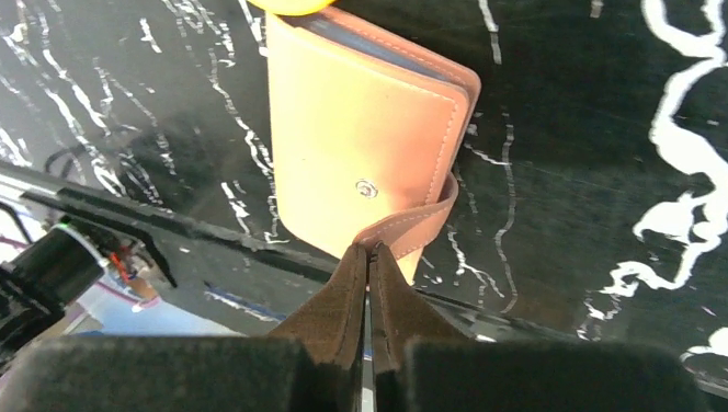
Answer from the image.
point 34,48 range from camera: 27.4 centimetres
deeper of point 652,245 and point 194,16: point 194,16
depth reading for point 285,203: 21.3 centimetres
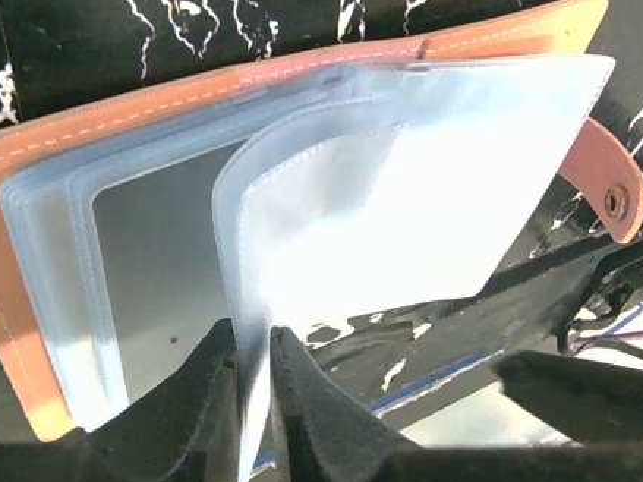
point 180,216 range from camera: 13.0 centimetres
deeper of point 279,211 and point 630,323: point 630,323
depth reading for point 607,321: 40.8 centimetres
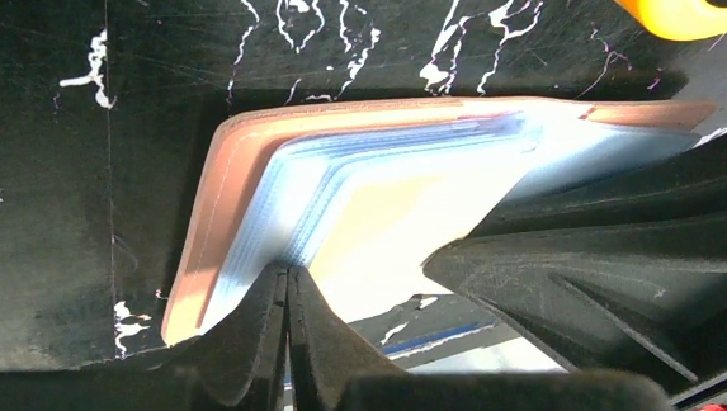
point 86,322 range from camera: 15.3 centimetres
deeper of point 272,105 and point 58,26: point 272,105
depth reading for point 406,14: 10.3 centimetres
